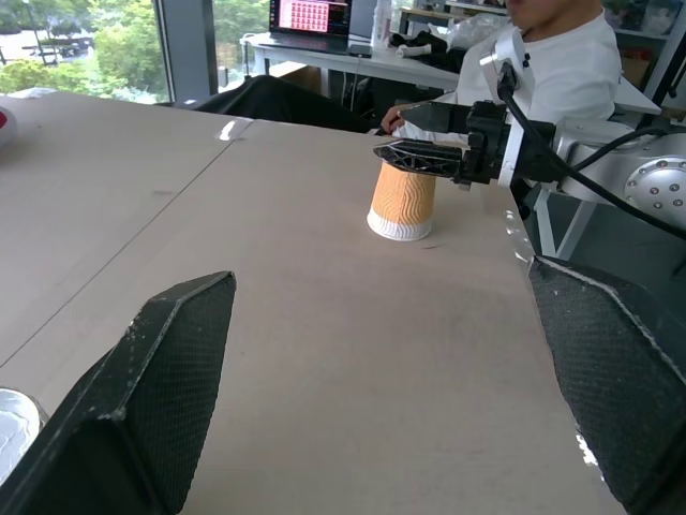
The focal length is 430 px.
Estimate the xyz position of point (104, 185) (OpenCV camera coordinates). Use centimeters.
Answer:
(-27.1, -7.6, 47.2)

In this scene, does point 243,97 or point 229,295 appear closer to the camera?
point 229,295

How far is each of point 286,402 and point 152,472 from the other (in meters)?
0.22

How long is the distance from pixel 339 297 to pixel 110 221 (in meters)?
0.24

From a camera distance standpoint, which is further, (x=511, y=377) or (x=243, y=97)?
(x=243, y=97)

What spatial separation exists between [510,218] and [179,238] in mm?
366

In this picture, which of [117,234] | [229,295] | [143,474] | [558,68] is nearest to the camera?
[143,474]

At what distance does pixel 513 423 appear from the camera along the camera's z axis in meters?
0.27

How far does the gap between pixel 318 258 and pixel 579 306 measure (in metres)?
0.33

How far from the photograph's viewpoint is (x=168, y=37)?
1144 mm

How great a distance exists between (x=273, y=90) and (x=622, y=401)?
0.99 m

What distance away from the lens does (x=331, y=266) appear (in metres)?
0.39

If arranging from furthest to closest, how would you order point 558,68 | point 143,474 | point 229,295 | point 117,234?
point 558,68 → point 117,234 → point 229,295 → point 143,474

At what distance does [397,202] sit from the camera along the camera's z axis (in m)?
0.42

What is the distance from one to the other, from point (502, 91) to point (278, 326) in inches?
9.36

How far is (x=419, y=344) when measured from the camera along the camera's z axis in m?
0.32

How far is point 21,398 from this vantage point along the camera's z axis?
16.5 cm

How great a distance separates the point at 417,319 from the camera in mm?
344

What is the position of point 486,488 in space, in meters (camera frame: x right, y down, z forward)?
(0.078, 0.132, 0.235)

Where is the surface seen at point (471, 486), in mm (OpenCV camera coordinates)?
(70, 131, 235)

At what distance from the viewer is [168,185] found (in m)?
0.49

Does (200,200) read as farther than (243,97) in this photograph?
No

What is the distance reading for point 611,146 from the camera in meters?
0.31
